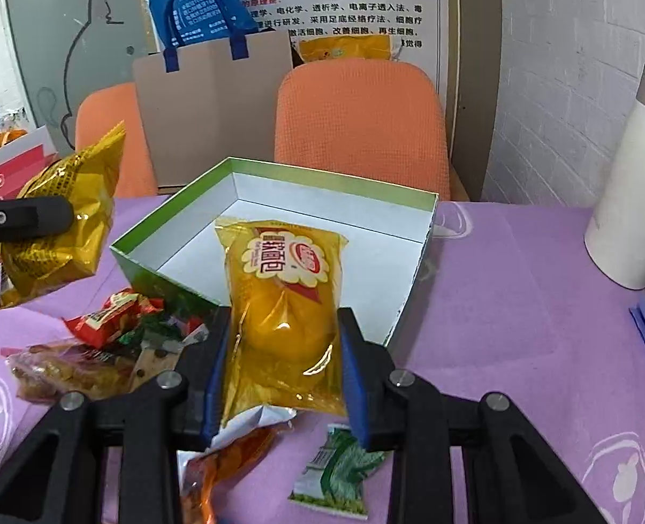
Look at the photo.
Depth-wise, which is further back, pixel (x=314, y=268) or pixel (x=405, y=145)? The farther one is pixel (x=405, y=145).
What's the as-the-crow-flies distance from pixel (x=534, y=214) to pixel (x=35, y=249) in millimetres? My estimate is 524 millimeters.
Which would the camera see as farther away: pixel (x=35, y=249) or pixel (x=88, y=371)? I'd go with pixel (x=88, y=371).
